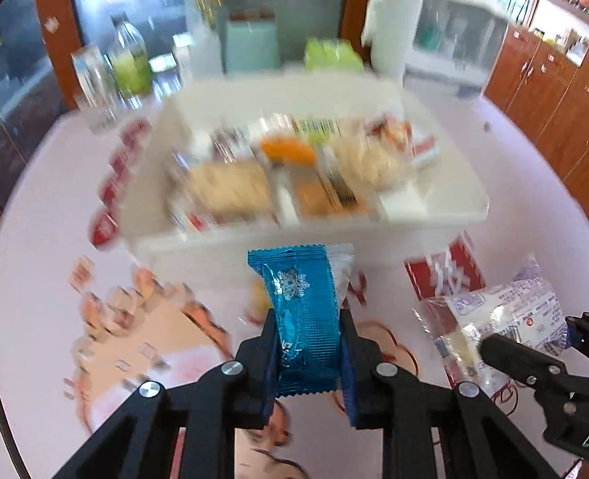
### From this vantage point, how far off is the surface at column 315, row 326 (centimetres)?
about 10.7 cm

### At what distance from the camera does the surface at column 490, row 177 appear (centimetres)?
about 35.5 cm

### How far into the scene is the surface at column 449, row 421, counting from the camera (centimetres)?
about 5.9 cm

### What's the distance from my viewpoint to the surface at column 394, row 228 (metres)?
about 0.209 m

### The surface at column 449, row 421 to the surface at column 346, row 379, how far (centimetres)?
about 3.9 cm

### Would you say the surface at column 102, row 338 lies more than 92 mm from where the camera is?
yes

